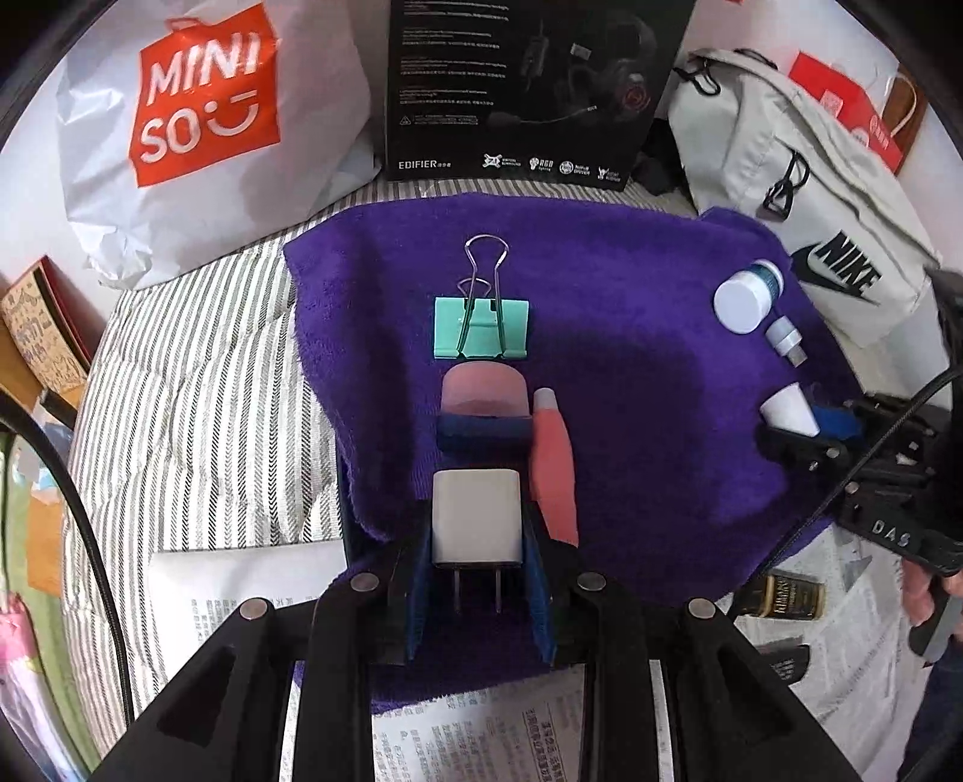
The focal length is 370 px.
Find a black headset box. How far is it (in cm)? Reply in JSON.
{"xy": [566, 107], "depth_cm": 19.5}
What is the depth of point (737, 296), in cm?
18.1
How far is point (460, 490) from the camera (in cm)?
10.5
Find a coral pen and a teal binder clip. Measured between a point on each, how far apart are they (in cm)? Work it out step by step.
Coral pen: at (553, 465), depth ≈ 13.4 cm
Teal binder clip: at (473, 326), depth ≈ 15.7 cm
Offset across the image ≈ 6.4 cm
Depth offset = 15.7 - 13.4 = 2.3 cm
Straight-line distance = √(offset across the image² + depth offset²) = √(6.4² + 2.3²) = 6.8 cm
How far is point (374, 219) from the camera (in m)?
0.162
